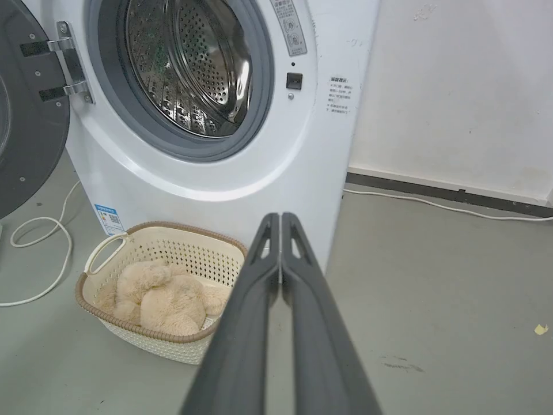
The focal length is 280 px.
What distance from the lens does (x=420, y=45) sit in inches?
29.94

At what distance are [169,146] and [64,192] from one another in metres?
0.731

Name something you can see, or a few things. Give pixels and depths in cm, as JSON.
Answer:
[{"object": "machine", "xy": [230, 173], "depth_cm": 54.0}]

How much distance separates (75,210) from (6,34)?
2.124ft

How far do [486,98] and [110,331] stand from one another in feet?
3.608

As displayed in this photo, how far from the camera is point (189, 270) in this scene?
701 millimetres

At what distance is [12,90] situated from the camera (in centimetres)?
43.7

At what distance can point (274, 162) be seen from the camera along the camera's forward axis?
49.5 cm

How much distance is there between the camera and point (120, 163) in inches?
23.37

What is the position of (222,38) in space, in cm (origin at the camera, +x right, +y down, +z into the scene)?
(-14.3, -44.6, 73.6)

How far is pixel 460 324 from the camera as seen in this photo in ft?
2.093

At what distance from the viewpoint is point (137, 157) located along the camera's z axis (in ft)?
1.945

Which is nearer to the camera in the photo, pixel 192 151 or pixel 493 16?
pixel 192 151

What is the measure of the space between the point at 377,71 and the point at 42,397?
110.0 centimetres

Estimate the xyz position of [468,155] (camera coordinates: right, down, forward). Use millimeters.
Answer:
(611, -167, 893)

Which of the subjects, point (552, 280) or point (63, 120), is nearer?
point (63, 120)

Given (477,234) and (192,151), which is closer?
(192,151)

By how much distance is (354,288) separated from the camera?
71.3 centimetres
